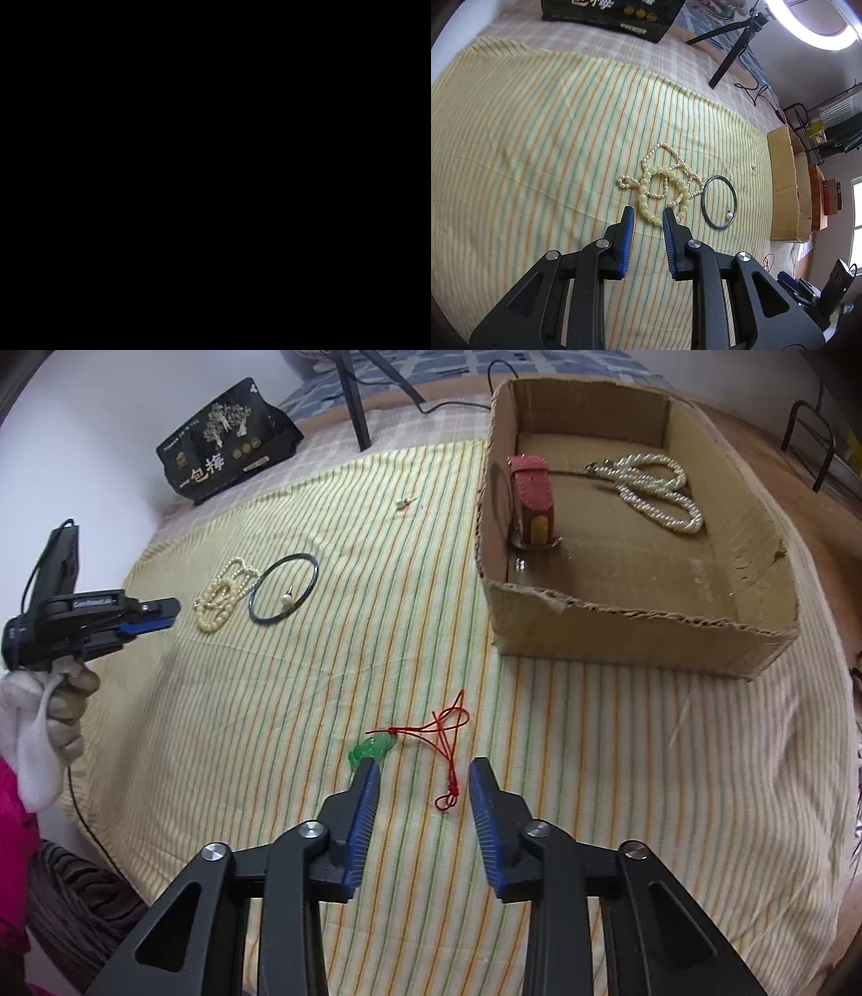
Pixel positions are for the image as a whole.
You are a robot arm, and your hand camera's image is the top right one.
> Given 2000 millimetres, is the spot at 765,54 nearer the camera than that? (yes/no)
Yes.
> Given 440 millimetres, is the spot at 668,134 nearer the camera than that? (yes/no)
Yes.
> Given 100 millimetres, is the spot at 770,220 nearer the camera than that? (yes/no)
No.
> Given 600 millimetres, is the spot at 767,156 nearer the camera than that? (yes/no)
Yes.
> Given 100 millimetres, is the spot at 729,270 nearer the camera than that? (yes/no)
Yes.
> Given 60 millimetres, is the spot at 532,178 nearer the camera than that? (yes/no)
No.
